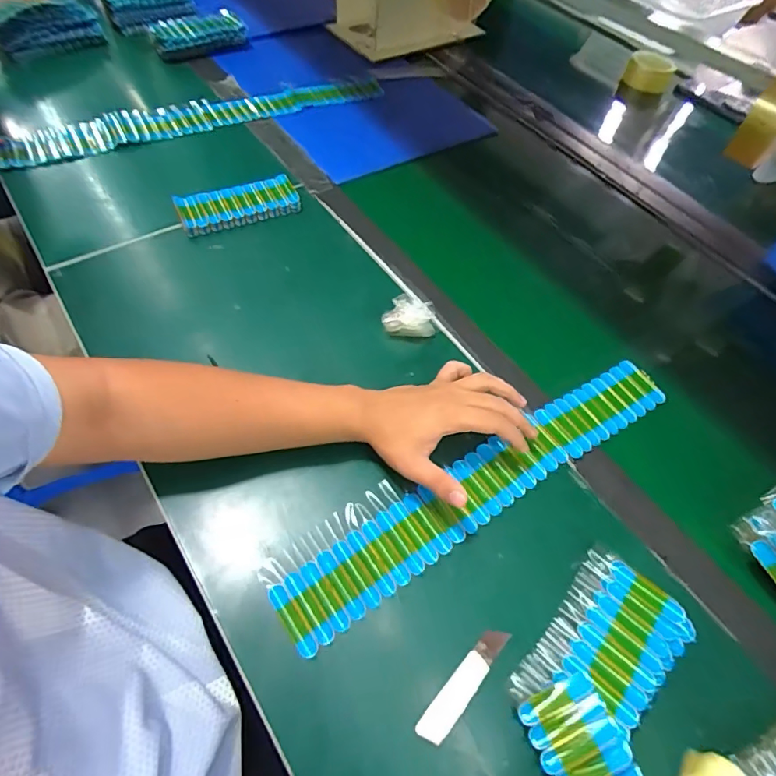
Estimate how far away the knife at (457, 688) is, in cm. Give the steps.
Edges: (500, 631), (425, 739)
Physical size across the line of sight ≈ 10.2 cm
Size in the image = √((500 - 425)² + (739 - 631)²) = 131 px
Focal length ≈ 480 px
Distance = focal length × physical size / size in the image = 480 × 10.2 / 131 = 37.4 cm
